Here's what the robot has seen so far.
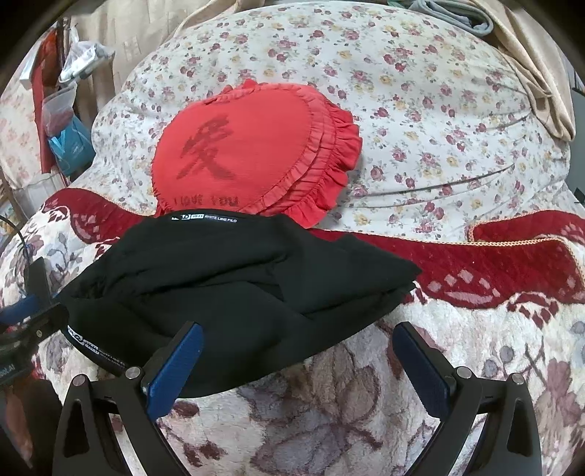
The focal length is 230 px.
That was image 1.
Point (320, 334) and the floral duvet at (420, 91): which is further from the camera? Looks like the floral duvet at (420, 91).
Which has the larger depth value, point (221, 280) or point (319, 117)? The farther one is point (319, 117).
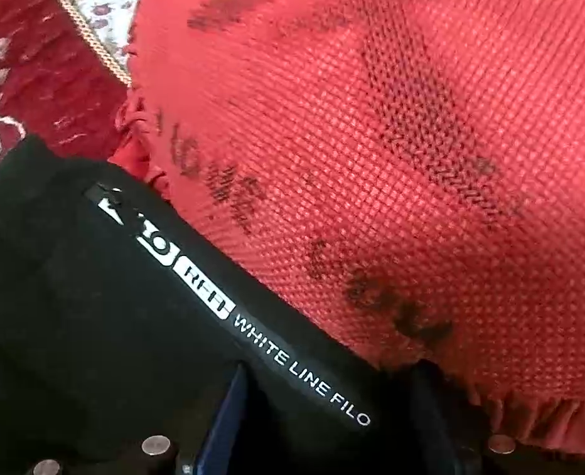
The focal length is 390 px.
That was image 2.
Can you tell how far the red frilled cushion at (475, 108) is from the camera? Somewhere near 2.7 in.
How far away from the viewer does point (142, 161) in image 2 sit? Around 6.7 in.
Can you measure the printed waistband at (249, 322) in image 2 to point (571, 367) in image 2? Roughly 3.4 in in a straight line.
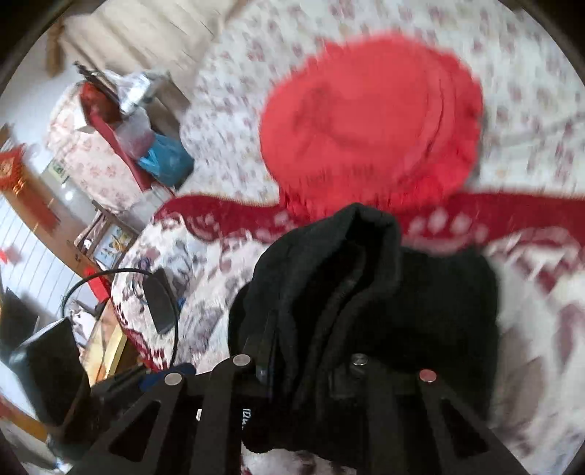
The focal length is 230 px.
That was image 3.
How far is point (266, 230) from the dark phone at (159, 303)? About 11.7 in.
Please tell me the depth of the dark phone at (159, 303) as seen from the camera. I'd estimate 17.2 in.
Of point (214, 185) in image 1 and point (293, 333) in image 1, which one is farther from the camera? Probably point (214, 185) in image 1.
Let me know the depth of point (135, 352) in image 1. Close to 6.9 in.
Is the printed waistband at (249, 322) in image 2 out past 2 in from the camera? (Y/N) Y
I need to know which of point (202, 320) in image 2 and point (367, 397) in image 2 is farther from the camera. Probably point (202, 320) in image 2.
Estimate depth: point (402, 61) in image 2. 2.9 in or so.
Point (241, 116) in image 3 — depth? Approximately 21.9 in.
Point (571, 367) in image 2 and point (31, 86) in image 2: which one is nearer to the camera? Point (571, 367) in image 2 is closer to the camera.
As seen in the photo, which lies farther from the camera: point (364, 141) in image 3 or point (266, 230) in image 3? Point (266, 230) in image 3 is further.
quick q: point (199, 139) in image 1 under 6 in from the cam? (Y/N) N
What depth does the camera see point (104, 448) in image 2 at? The camera is 4.1 in from point (104, 448) in image 2.
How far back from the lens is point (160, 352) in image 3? 15.5 in, roughly.
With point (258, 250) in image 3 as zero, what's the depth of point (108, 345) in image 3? Roughly 8.6 in farther from the camera.
